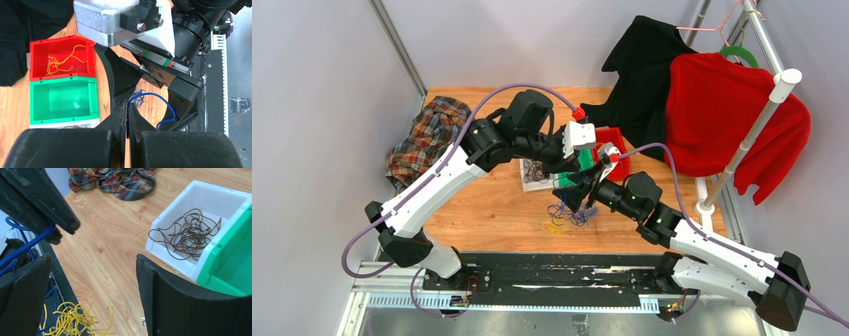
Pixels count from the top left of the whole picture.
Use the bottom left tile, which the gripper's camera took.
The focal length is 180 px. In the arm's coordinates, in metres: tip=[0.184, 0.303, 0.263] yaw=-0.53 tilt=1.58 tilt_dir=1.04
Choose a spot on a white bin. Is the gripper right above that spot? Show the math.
White bin: pixel (170, 254)
Spot straight below the gripper: (150, 329)
Gap right in the picture ≈ 0.068 m
Gap up in the picture ≈ 0.116 m
Picture right, in the arm's axes = (cos(yaw), sin(yaw)) = (cos(-0.53), sin(-0.53)) = (0.863, -0.506)
Picture up, in the arm's axes = (-sin(yaw), cos(yaw)) = (0.506, 0.863)
Move = gap right × picture right + gap up × picture up = 0.068 × (0.863, -0.506) + 0.116 × (0.506, 0.863) = (0.117, 0.066) m
Goal = tip + move = (0.184, 0.303) + (0.117, 0.066) = (0.301, 0.369) m
Distance to move = √(0.117² + 0.066²) = 0.134 m
Lined up (within 0.02 m)? 0.134 ≥ 0.02, so no
